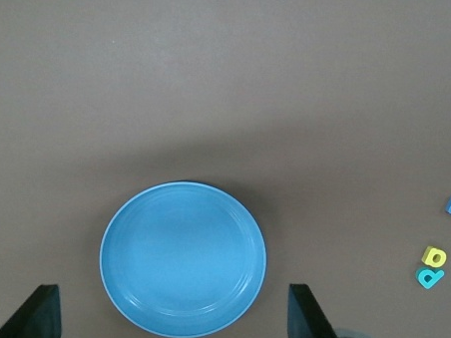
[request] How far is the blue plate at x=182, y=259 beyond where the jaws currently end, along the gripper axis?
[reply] 30.5 cm
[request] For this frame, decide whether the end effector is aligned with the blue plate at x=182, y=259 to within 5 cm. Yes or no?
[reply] no
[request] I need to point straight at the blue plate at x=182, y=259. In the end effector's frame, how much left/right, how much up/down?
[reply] left by 1.2 cm; down by 10.4 cm
